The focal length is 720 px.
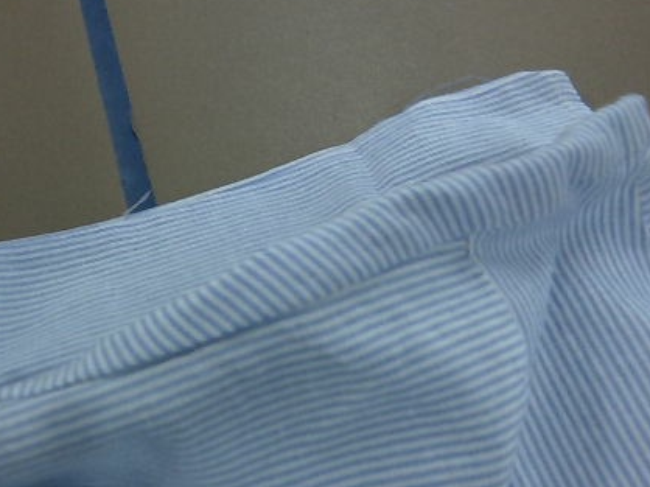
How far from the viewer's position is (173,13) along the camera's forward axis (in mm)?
287

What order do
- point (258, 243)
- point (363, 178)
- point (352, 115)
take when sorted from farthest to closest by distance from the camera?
1. point (352, 115)
2. point (363, 178)
3. point (258, 243)

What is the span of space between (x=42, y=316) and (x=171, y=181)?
0.067 m

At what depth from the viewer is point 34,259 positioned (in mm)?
226

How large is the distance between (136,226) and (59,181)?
0.120ft

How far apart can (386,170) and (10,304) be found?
0.129 metres

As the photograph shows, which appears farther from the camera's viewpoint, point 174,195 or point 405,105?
point 405,105

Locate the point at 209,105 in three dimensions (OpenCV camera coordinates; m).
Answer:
(-0.043, -0.052, 0.266)

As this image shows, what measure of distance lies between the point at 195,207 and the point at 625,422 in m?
0.145

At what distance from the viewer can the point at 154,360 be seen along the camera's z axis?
186 mm

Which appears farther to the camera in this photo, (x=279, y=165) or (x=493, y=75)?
(x=493, y=75)

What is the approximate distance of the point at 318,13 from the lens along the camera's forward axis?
288 millimetres

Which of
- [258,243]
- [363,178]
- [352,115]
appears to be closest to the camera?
[258,243]

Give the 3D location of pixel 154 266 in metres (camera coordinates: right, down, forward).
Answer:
(-0.053, 0.007, 0.222)

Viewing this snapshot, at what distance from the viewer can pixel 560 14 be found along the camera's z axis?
0.289 m

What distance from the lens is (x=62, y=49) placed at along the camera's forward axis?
0.277 metres

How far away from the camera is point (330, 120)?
0.264 meters

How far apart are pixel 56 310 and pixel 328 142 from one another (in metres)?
0.111

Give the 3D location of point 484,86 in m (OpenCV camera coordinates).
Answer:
(0.057, -0.057, 0.268)

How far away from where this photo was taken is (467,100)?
0.265m

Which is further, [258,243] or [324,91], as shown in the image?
[324,91]

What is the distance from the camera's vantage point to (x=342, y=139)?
260 millimetres

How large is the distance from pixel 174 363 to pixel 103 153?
10.4cm
